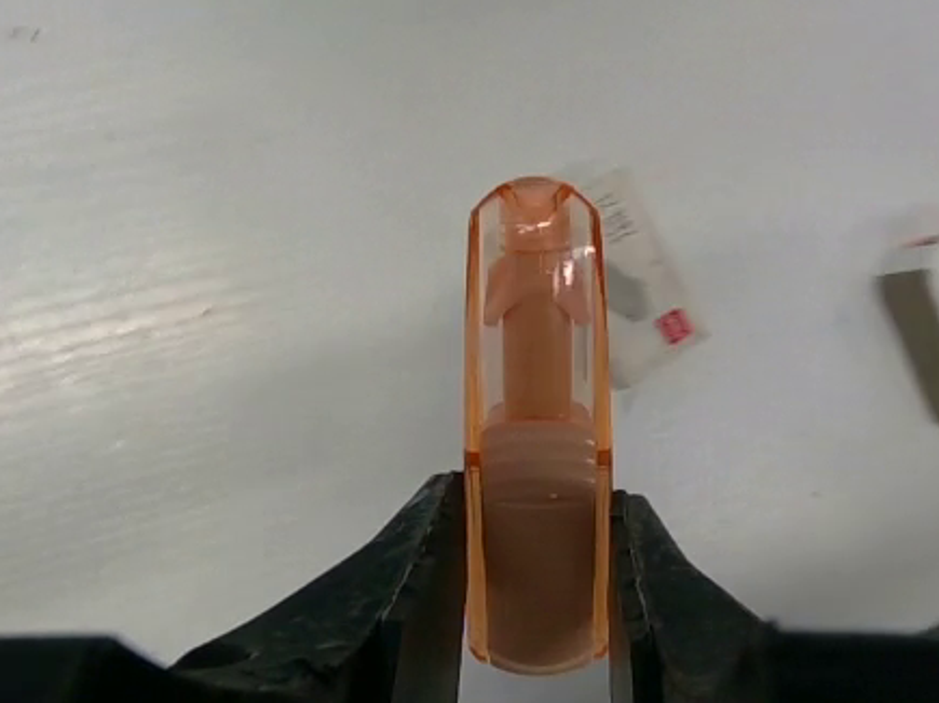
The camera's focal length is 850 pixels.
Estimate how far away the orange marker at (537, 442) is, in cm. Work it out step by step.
True span ~ 8.3 cm
Opposite edges: (537, 177), (537, 673)
Span in the image = 673 - 177 = 496 px
Distance = focal length * true span / span in the image = 850 * 8.3 / 496 = 14.2 cm
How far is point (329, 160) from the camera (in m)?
0.222
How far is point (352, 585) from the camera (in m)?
0.096
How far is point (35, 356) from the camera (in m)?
0.202
